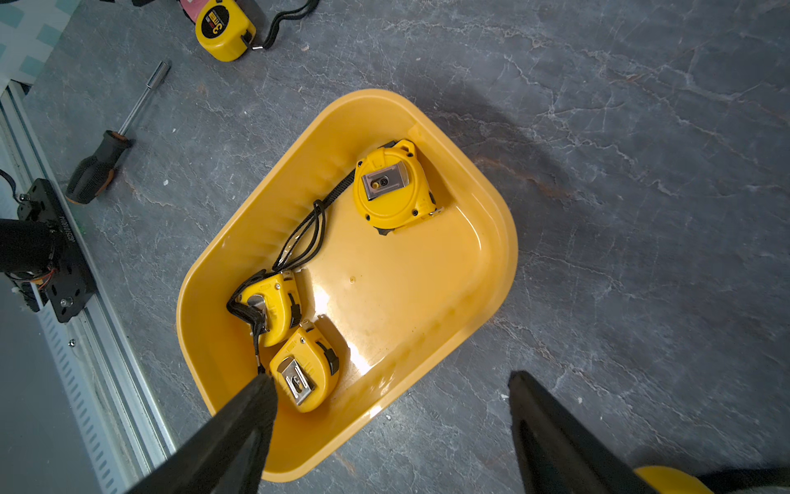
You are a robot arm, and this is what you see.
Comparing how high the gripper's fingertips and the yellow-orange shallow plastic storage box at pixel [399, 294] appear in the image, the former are lower.
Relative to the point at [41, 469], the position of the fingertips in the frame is higher.
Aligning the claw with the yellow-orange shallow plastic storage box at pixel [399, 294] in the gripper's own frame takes 0.007m to the right and 0.053m down.
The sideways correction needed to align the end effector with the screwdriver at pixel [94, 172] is 0.359m to the left.
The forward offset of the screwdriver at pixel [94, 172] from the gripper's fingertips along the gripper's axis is 0.266m.
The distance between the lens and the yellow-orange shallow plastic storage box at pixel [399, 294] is 0.230m.
